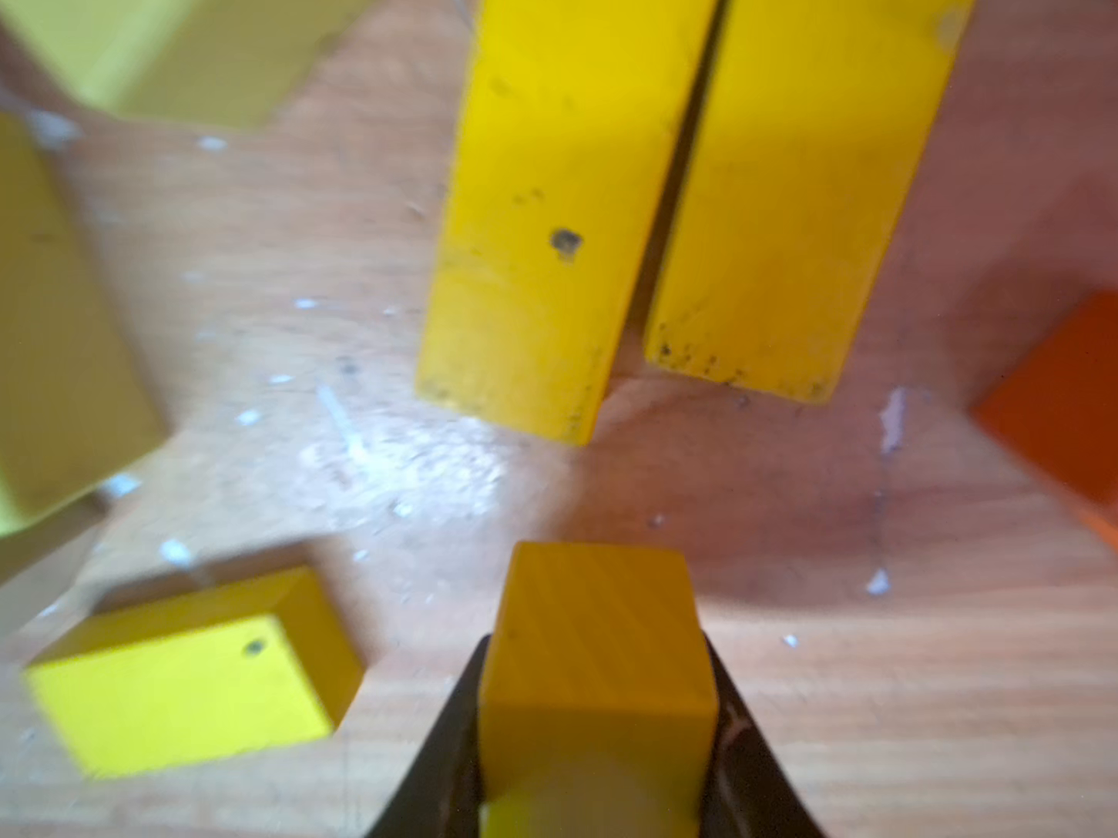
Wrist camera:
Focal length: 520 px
Input: Switching this landscape shot to portrait by rotating it 90 degrees to the left, is the yellow cube seen at (x=11, y=409) above or below the yellow block seen at (x=206, y=675)?
Output: below
Input: To separate the yellow cube seen at (x=11, y=409) from the yellow block seen at (x=206, y=675) by inserting the gripper between them, on which side of the yellow block seen at (x=206, y=675) does it enter in the image, left or right?
Output: left
